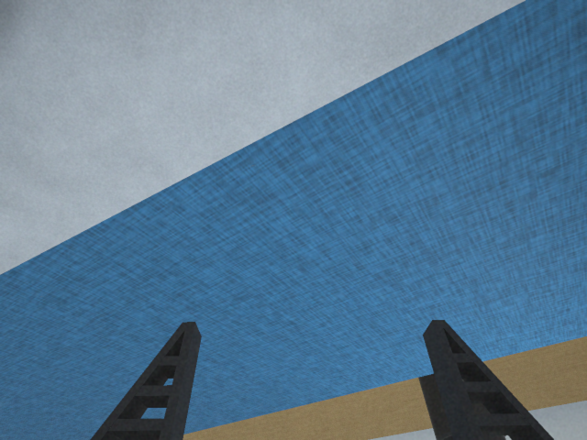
**Taking depth into account, what's the distance between pixel (39, 36) and pixel (530, 331)? Reply in plain English.**
The vector from pixel (39, 36) to pixel (530, 331) has a length of 348 mm.

**Which lies at the greater depth: pixel (453, 219) or pixel (567, 300)? Reply in plain English.**
Comparing how far pixel (453, 219) and pixel (567, 300) are from the camera, the farther is pixel (567, 300).

**What's the depth of pixel (14, 327) in this frame? Reply in plain English.**
Pixel (14, 327) appears at a camera distance of 234 mm.

**Where along the depth axis is pixel (258, 225), counting from the camera? Reply in plain English.**
Seen from the camera, pixel (258, 225) lies at a depth of 168 mm.

